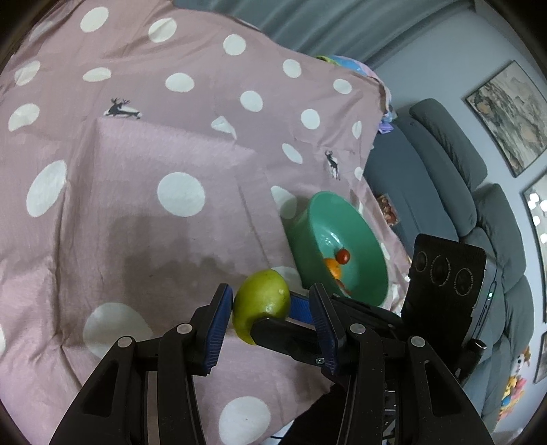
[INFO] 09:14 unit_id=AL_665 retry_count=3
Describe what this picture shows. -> A black robotic gripper is at a green round fruit on a pinkish tablecloth with white dots, with a green bowl holding small items nearby and a grey sofa in the background.
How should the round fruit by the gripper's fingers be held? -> Gently, to avoid bruising it.
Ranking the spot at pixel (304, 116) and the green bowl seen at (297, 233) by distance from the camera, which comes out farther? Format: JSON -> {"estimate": "spot at pixel (304, 116)"}
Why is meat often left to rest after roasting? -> Resting helps the meat keep more of its juices when it is cut.
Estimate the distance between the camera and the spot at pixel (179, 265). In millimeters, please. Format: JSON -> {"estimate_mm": 215}
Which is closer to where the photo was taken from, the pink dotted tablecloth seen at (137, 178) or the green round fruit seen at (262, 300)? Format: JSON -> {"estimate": "green round fruit"}
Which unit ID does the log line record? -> The log line records the unit ID AL_665.
